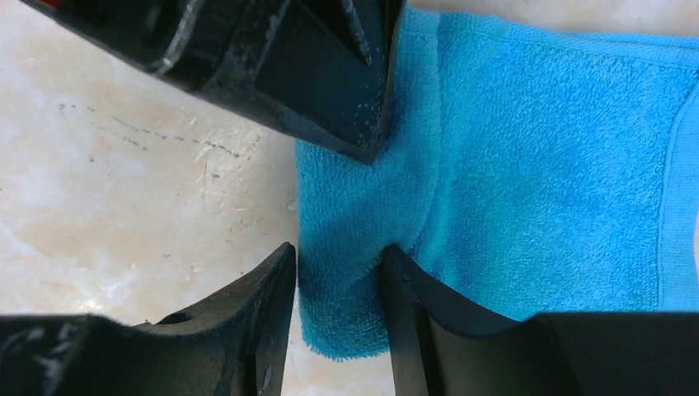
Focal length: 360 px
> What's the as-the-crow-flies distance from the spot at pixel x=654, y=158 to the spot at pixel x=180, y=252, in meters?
0.202
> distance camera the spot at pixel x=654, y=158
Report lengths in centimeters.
14.4
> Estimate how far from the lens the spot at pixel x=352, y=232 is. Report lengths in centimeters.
12.8
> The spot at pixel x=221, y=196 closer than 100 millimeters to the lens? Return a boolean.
False
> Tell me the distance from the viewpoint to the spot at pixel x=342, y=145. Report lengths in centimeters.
9.4
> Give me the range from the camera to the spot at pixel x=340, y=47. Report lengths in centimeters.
7.2
